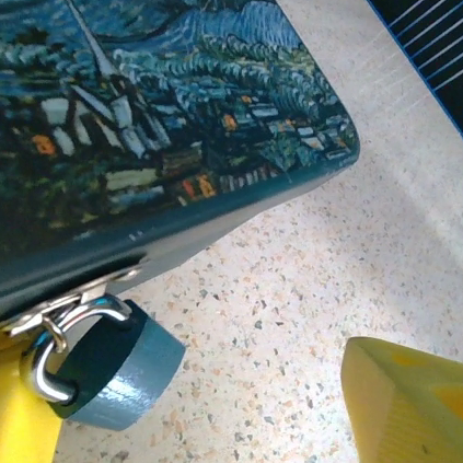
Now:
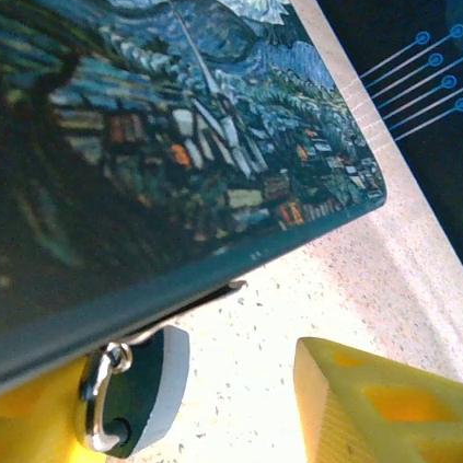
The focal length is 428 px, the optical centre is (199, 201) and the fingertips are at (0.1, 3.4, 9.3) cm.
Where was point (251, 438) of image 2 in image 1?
out of view
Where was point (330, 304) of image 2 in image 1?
[362, 301]
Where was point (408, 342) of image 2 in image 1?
[458, 324]
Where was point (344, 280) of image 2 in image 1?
[378, 272]
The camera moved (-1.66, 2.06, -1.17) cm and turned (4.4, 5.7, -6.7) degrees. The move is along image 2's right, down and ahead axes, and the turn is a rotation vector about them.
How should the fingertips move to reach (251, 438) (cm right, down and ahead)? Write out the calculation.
Same point in image 1: out of view, so can't triangulate
Depth ≈ 14.1 cm
Right of the camera = (x - centre x) × depth / focal length = (251 - 199) × 14.1 / 428 = 1.7 cm
Down from the camera = (y - centre y) × depth / focal length = (438 - 201) × 14.1 / 428 = 7.8 cm
Offset = (right, down, depth) - fingertips = (1.7, 7.8, 14.1) - (0.1, 3.4, 9.3) = (1.6, 4.4, 4.8) cm
Would closing now pinch that exact spot? no
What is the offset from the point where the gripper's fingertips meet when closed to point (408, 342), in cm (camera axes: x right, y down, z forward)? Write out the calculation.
Same point in image 1: (458, 324)
Lens distortion: small
Without the rotation = (458, 324) rotated by (-4.4, -5.7, 6.7) degrees = (392, 380)
Disparity in y = 380 - 342 = 38 px
Pixels from centre = 380 - 201 = 179 px
Depth = (focal length × move down - pixels from centre × move ahead) / disparity = (428 × 2.06 - 179 × (-1.17)) / 38 = (881.68 - (-209.43)) / 38 = 1091.11 / 38 = 28.7 cm
Right of the camera ≈ 14.2 cm
Down from the camera ≈ 9.5 cm
Offset = (right, down, depth) - fingertips = (14.2, 9.5, 28.7) - (0.1, 3.4, 9.3) = (14.1, 6.1, 19.4) cm
Would closing now pinch that exact spot? no
